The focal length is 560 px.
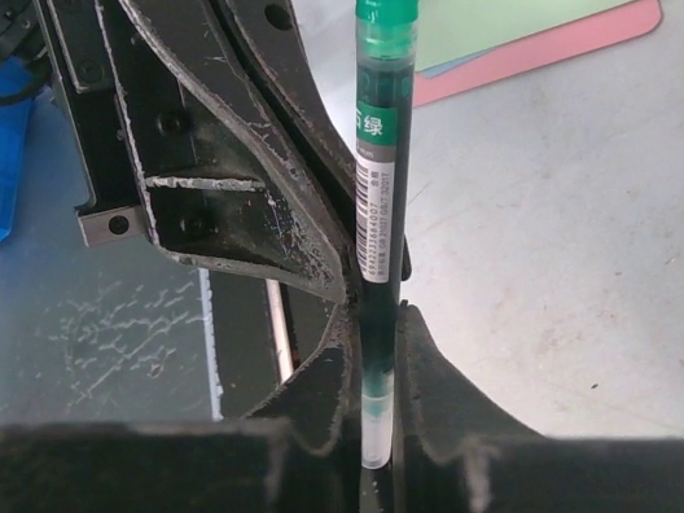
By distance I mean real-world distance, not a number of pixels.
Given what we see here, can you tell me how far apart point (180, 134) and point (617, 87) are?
1.014 ft

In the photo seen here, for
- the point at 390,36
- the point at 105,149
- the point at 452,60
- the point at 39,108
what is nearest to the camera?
the point at 390,36

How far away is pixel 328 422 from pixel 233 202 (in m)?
0.094

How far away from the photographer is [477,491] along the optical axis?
3.1cm

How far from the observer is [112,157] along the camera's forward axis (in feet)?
0.578

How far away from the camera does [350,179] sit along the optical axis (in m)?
0.130

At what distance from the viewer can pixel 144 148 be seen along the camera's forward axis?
6.32 inches

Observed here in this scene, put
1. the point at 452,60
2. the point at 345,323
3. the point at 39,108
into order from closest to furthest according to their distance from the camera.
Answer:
the point at 345,323
the point at 452,60
the point at 39,108

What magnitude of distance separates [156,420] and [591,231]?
1.231ft

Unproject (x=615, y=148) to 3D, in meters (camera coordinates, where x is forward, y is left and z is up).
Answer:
(0.343, -0.176, 0.069)

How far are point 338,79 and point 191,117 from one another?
37.0 centimetres

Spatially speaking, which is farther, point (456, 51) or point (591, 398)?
point (456, 51)

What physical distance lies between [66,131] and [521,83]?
0.608 m

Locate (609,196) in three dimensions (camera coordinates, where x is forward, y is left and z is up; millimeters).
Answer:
(336, -167, 38)

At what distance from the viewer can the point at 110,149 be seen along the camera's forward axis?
175mm

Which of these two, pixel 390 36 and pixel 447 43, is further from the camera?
pixel 447 43

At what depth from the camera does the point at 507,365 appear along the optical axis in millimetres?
336

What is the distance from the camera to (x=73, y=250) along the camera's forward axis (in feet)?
2.121

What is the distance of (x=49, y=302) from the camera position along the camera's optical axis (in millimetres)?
636

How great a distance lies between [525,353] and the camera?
1.091ft

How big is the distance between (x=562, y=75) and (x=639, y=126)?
0.070 meters

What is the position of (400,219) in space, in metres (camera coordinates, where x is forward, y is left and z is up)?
(0.107, -0.011, 0.007)
